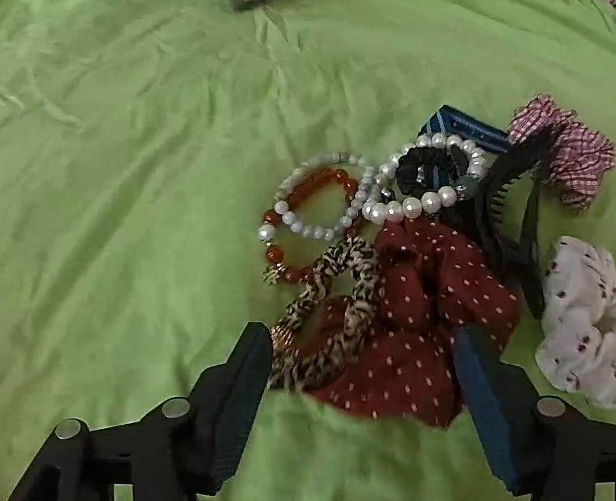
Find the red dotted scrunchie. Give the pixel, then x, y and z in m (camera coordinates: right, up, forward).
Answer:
[419,326], at (0.039, -0.027, 0.133)

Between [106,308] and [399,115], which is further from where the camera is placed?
[399,115]

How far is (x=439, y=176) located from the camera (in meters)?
0.18

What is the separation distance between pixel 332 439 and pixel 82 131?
20.8 centimetres

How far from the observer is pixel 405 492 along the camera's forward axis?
0.13 metres

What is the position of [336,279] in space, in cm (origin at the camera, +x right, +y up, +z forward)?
(1.2, -1.2, 16.0)

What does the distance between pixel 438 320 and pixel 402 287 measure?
0.72 inches

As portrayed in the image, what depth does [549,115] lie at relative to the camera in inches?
8.18

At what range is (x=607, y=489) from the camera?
123mm

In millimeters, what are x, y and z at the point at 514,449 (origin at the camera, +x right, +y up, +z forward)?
(40, -41, 63)

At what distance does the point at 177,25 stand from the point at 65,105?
4.37 inches

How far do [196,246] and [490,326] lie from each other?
126 mm

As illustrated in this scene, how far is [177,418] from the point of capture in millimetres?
78

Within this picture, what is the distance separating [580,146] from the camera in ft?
0.65

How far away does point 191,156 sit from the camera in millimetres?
195

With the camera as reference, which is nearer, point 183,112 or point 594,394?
point 594,394

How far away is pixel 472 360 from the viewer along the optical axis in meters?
0.09

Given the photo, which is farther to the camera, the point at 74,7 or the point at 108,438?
the point at 74,7
